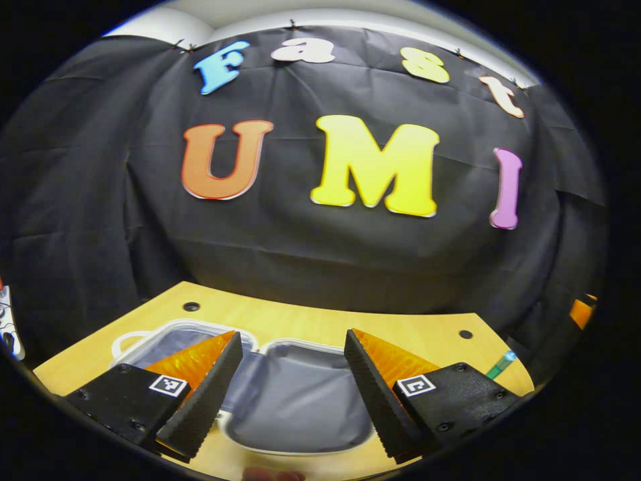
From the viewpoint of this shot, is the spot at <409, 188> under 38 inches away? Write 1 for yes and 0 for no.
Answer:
1
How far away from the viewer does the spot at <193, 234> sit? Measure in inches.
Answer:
The camera is 22.6 inches from the spot at <193, 234>.
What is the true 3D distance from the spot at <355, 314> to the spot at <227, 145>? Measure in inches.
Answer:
Roughly 26.8 inches.
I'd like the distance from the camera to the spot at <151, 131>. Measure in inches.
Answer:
It's roughly 18.9 inches from the lens.
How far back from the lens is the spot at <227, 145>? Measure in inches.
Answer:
Its depth is about 20.6 inches.
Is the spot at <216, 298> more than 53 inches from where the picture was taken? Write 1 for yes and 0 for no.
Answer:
0
